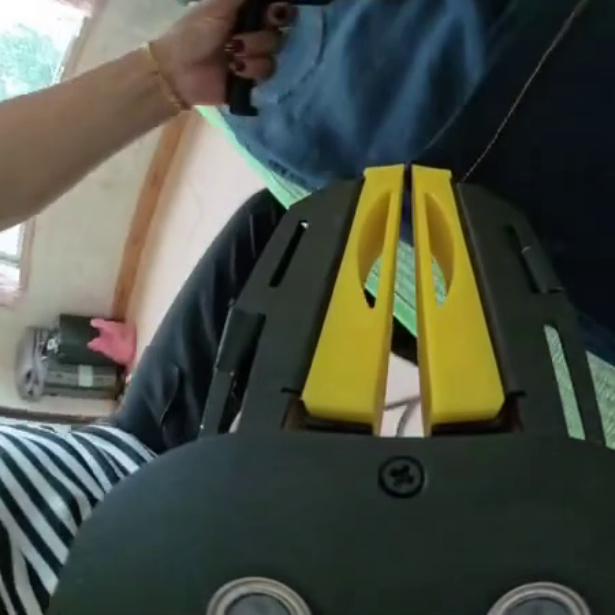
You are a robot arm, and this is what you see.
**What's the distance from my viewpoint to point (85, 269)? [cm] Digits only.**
340.2

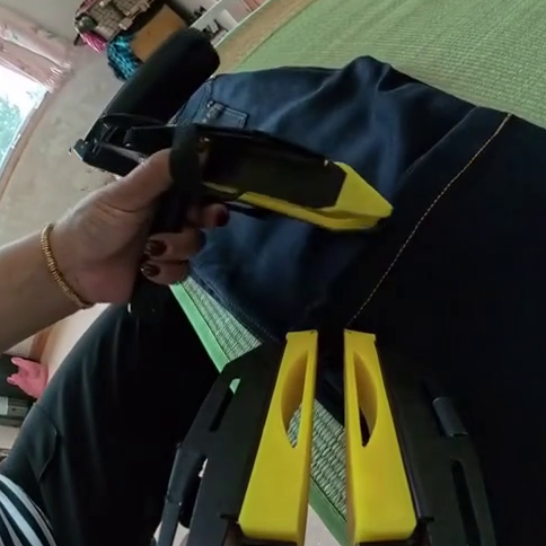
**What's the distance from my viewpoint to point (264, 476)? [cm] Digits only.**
6.3

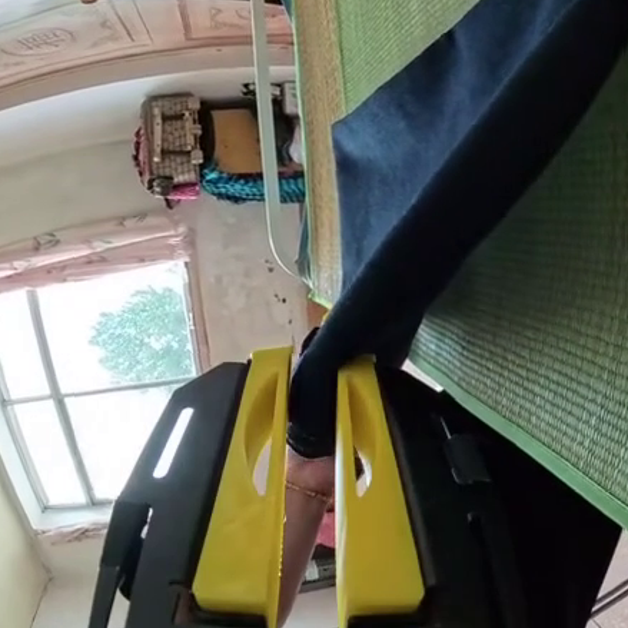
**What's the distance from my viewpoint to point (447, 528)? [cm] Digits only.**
6.6

